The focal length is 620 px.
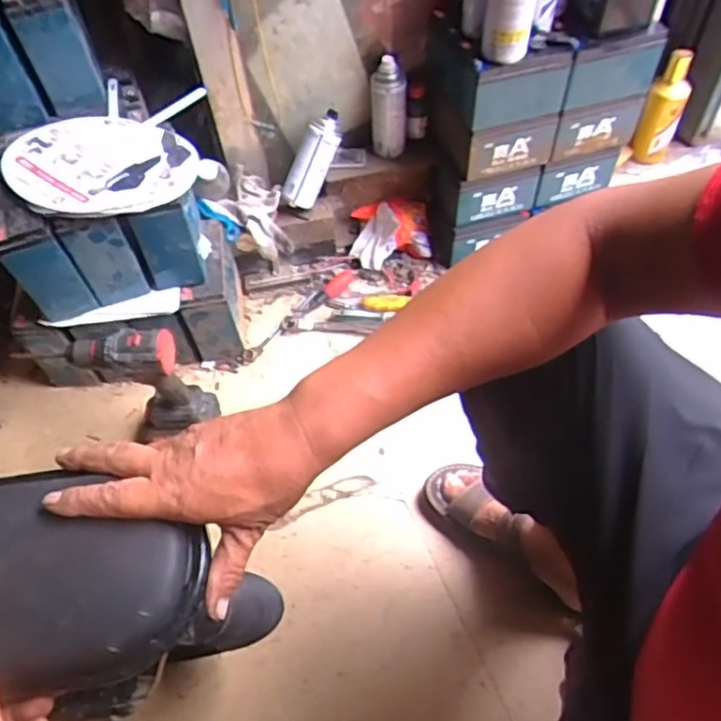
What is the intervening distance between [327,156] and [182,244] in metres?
0.336

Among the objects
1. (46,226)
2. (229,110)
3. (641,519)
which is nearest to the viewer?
(641,519)

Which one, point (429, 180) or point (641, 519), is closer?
point (641, 519)

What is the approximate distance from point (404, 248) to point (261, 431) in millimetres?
866

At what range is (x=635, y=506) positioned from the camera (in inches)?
18.87

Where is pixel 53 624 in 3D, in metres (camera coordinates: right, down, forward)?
(-0.198, 0.170, 0.401)

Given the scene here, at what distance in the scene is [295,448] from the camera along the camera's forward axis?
413 mm

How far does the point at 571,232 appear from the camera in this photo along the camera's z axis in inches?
15.95

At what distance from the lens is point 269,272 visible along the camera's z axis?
120.4 centimetres

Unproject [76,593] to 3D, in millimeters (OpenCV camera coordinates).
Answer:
(-186, 152, 407)

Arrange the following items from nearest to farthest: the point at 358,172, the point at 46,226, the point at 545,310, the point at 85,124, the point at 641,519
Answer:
the point at 545,310
the point at 641,519
the point at 46,226
the point at 85,124
the point at 358,172

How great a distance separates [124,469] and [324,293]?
784 mm

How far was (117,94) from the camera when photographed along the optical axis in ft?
3.277

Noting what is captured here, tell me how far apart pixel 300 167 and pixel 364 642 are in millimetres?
771

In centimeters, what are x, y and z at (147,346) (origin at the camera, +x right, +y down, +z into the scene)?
(-28.5, -1.8, 83.3)

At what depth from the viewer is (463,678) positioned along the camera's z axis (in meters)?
0.805

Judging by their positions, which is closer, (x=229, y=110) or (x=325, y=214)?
(x=229, y=110)

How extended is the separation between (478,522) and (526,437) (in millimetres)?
406

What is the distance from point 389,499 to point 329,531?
104 mm

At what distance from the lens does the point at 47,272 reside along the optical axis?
88.3 cm

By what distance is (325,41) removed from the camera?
1.043 m

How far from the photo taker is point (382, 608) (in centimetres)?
86.4
